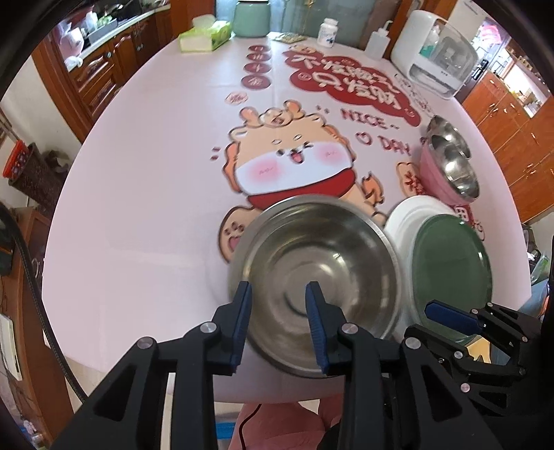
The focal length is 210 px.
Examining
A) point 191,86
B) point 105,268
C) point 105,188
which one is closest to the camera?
point 105,268

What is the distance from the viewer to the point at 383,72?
1.429 ft

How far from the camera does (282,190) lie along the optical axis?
0.787ft

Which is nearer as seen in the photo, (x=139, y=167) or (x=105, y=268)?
(x=105, y=268)

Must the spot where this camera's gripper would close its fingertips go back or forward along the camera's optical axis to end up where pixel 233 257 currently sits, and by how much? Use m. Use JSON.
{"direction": "forward", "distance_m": 0.029}

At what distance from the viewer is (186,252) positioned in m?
0.203

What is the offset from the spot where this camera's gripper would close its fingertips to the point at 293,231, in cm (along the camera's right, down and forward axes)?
(1.6, -3.8, 6.3)

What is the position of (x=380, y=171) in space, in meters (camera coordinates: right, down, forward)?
(0.152, -0.092, 0.273)

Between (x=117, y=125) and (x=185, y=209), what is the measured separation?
241 millimetres

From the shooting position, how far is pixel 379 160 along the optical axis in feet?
0.922

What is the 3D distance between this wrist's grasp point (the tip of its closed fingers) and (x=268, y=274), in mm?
72

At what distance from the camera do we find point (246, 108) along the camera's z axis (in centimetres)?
28.5

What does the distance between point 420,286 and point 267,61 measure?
0.506 meters

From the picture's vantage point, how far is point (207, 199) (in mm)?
226

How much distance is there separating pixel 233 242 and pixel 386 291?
0.157 m

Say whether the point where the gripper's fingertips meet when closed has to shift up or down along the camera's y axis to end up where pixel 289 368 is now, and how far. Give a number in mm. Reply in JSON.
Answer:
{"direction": "down", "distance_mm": 63}

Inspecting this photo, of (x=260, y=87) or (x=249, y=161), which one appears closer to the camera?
(x=249, y=161)

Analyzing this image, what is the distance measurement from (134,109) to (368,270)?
1.432ft

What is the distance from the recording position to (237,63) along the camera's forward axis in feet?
1.123

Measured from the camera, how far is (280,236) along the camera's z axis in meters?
0.189

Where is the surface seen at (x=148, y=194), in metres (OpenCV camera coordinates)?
(-0.153, -0.048, 0.219)

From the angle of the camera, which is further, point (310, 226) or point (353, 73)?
point (353, 73)

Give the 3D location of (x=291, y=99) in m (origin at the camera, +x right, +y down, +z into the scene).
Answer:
(0.026, -0.228, 0.306)

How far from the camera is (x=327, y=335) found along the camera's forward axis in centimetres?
7.5

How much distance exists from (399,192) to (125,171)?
1.258 feet

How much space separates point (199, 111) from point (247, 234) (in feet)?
0.790

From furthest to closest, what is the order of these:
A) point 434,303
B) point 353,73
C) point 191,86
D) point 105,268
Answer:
point 353,73 → point 191,86 → point 105,268 → point 434,303
